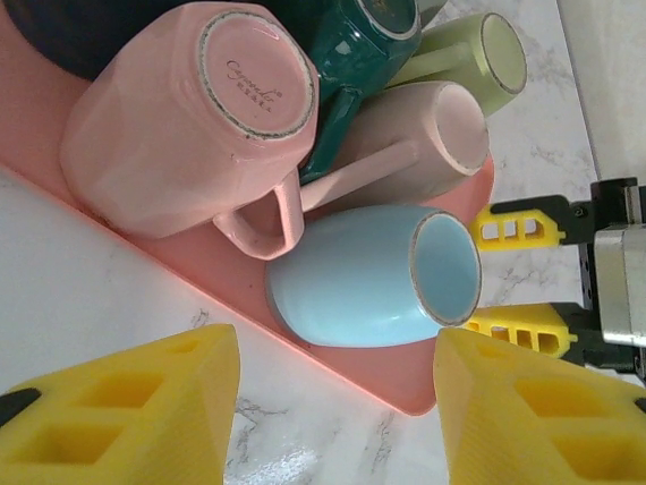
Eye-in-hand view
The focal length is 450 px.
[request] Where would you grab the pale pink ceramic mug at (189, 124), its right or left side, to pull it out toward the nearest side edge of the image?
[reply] Left.
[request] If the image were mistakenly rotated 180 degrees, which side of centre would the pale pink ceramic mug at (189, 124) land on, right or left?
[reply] Right.
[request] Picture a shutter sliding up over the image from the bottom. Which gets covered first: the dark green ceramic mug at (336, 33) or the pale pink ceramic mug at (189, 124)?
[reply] The pale pink ceramic mug.
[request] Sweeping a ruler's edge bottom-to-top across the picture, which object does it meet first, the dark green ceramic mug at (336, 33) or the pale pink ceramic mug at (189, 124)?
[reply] The pale pink ceramic mug.
